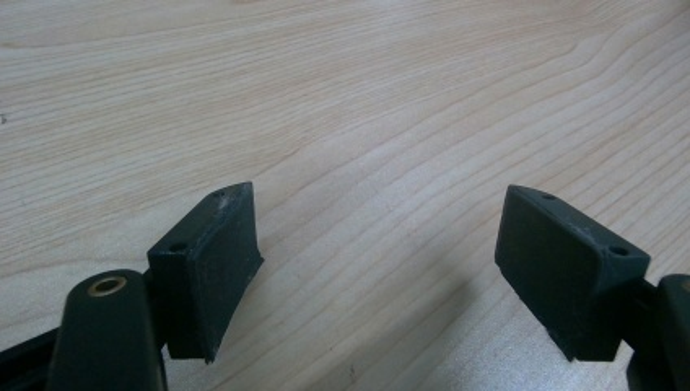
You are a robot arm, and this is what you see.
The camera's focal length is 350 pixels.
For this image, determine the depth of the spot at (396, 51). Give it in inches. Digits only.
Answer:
6.4
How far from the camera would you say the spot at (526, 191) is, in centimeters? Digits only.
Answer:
8.7
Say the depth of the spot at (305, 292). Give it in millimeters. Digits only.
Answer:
104
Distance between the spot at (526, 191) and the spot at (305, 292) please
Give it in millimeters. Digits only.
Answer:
66
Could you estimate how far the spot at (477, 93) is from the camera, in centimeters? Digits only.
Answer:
15.6
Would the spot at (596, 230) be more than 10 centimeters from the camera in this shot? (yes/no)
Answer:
no
